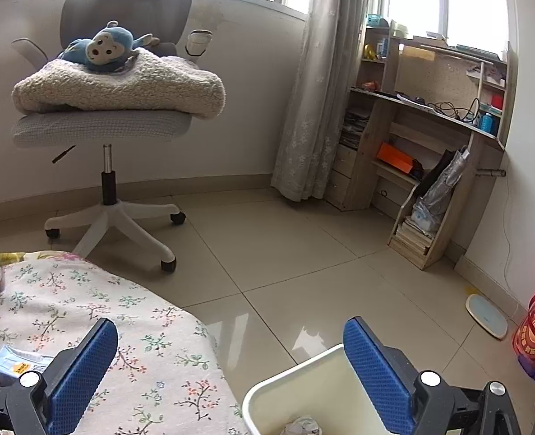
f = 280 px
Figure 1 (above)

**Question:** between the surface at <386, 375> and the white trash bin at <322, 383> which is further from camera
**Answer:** white trash bin at <322, 383>

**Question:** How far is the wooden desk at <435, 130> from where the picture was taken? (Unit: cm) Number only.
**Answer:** 131.7

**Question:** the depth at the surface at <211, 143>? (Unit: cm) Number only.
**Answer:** 138.6

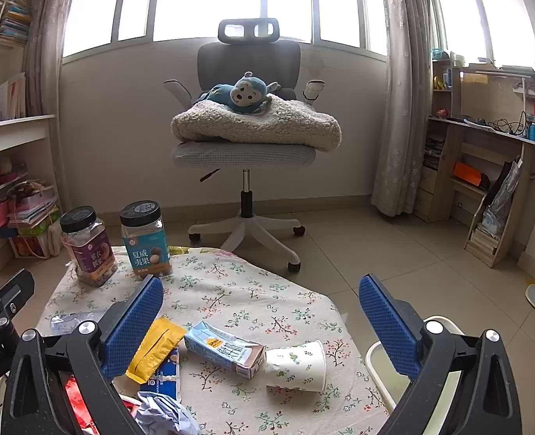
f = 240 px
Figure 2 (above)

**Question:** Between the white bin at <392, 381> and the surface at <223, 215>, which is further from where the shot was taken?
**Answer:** surface at <223, 215>

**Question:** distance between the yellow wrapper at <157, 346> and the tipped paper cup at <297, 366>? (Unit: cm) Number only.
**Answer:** 20.2

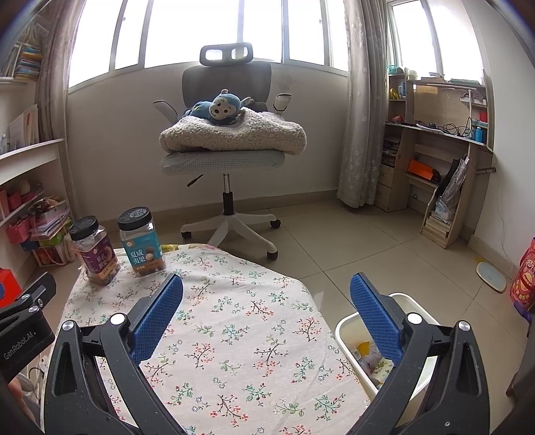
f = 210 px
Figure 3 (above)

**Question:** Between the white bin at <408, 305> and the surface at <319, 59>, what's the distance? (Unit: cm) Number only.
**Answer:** 164.7

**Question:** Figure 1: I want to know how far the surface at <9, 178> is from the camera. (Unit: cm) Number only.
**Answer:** 83.2

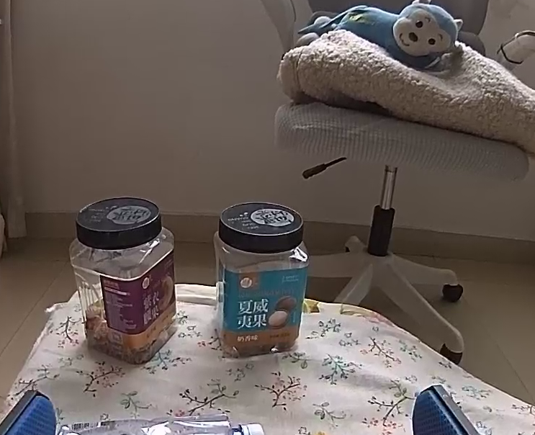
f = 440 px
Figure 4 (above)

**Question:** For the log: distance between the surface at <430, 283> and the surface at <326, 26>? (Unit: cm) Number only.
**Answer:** 69.9

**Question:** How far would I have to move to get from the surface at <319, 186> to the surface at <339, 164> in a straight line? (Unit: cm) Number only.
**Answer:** 9.2

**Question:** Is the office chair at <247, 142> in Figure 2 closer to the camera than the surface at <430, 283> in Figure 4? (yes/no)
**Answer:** Yes

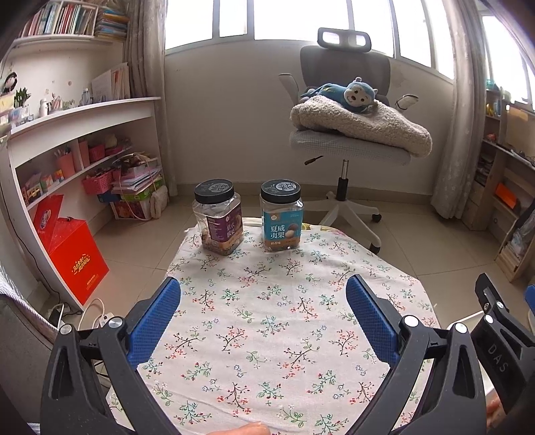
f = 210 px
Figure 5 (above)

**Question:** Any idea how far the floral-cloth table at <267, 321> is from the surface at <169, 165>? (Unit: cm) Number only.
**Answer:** 122.5

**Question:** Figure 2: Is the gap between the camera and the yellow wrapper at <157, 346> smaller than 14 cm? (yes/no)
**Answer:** No

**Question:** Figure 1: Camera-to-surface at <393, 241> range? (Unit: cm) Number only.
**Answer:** 131.7

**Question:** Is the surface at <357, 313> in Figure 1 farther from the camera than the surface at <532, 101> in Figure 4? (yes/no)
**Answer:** Yes

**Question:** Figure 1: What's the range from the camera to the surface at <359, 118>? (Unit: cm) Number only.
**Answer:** 148.1

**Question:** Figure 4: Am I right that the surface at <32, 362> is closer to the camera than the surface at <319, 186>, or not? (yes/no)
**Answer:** Yes

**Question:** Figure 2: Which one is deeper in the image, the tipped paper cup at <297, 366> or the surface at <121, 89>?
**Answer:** surface at <121, 89>

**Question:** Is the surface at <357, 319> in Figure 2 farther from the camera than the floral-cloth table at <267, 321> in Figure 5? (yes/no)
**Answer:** Yes

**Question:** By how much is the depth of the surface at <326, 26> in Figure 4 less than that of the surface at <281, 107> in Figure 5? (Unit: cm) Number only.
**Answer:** 20.6

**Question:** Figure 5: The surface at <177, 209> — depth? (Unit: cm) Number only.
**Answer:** 127.4

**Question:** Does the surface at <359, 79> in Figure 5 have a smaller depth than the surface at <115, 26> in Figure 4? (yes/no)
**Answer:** Yes

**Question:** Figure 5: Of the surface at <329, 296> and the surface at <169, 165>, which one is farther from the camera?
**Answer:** surface at <169, 165>

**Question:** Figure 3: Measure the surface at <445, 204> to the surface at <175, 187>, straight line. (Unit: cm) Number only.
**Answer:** 176.5

